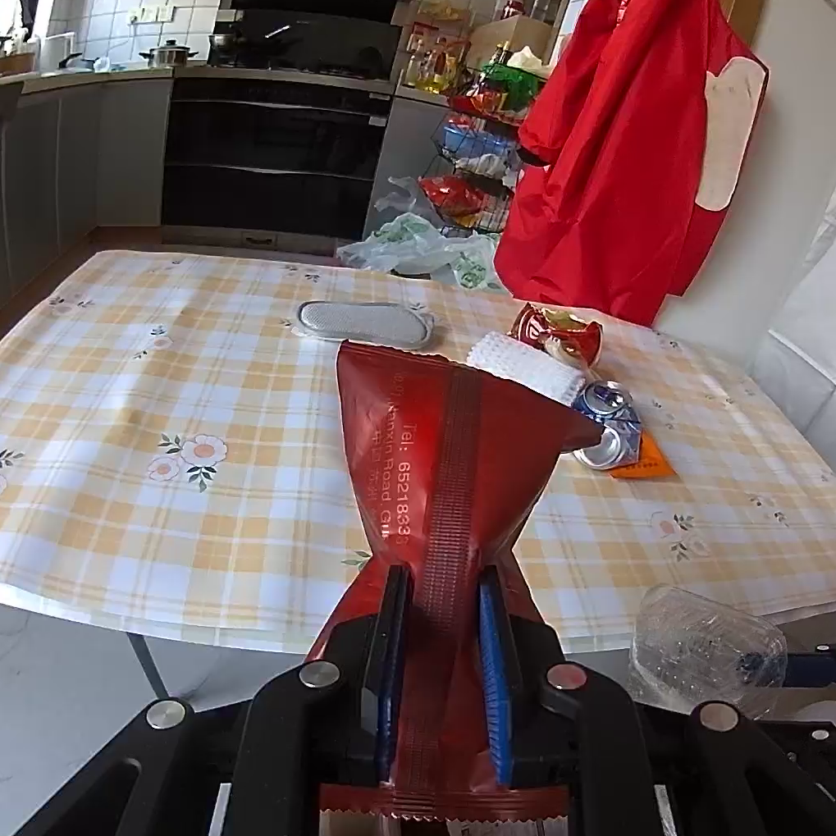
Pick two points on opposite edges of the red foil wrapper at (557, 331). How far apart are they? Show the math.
Physical size: about 10.4 cm
Endpoints: (516, 317), (600, 346)
Apparent size = sqrt((600 - 516)^2 + (346 - 317)^2) = 89 px
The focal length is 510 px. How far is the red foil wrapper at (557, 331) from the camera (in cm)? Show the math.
Depth = focal length * physical size / apparent size = 510 * 10.4 / 89 = 59.6 cm
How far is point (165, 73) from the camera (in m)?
1.331
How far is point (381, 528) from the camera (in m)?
0.124
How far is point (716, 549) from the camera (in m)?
0.440
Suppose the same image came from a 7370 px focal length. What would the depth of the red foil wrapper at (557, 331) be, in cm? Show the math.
Depth = focal length * physical size / apparent size = 7370 * 10.4 / 89 = 861.2 cm
